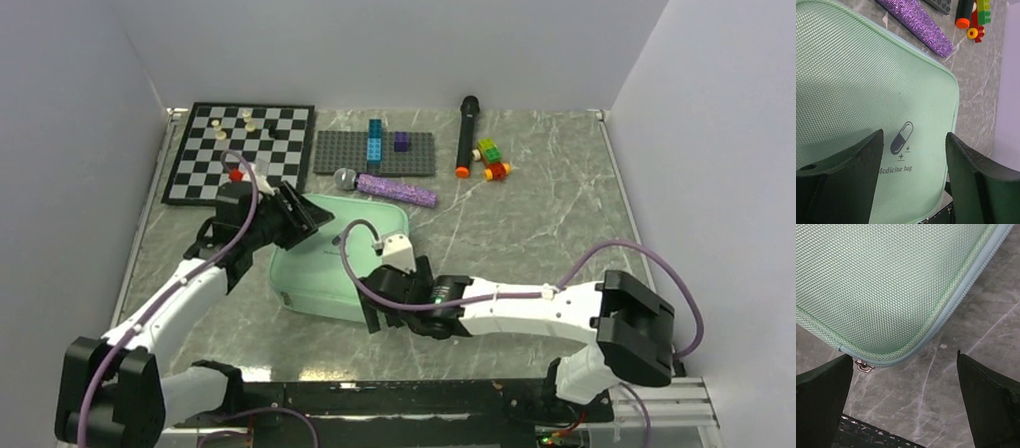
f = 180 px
(1) What's the sideways correction so the jaws line up with the lid near column 842, row 79? I need it in centimetres. No need to be exact.
Solution: left: 6
(2) From the fingertips, how far forward (along the gripper axis) is the lid near column 842, row 79? I need it in centimetres. No need to be exact. Number only.
Solution: 3
